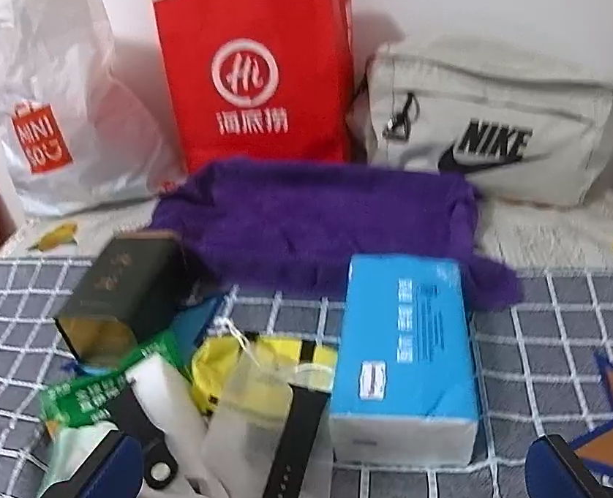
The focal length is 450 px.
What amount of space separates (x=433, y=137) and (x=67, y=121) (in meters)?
0.453

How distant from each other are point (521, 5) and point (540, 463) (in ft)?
2.227

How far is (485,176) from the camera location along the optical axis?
1.710 ft

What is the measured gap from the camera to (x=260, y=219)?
0.523m

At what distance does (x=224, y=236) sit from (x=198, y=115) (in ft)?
0.646

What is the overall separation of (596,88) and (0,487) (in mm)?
762

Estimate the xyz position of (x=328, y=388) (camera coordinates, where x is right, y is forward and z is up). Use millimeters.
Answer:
(15, 291, -93)

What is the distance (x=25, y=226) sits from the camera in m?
0.612

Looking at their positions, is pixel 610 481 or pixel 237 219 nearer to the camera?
pixel 610 481

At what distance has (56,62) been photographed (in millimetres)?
466

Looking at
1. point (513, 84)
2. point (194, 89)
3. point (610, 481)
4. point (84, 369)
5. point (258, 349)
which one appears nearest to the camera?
point (610, 481)

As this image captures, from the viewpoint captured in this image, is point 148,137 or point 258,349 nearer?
point 258,349

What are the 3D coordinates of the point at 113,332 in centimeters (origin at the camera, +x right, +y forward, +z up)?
(-15.4, 32.9, -6.2)

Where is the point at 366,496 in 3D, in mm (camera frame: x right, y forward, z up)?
(36, 246, -152)

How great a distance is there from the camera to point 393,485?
25.0 centimetres

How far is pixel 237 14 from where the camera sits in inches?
19.30

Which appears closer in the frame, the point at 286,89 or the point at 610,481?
the point at 610,481

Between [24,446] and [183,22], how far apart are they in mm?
497

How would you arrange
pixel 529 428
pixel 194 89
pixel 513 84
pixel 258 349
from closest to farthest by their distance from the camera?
pixel 529 428, pixel 258 349, pixel 513 84, pixel 194 89

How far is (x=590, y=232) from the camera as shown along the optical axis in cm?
48.1

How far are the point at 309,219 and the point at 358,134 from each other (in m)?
0.155

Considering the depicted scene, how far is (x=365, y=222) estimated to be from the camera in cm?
50.4

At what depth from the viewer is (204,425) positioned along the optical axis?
266 mm
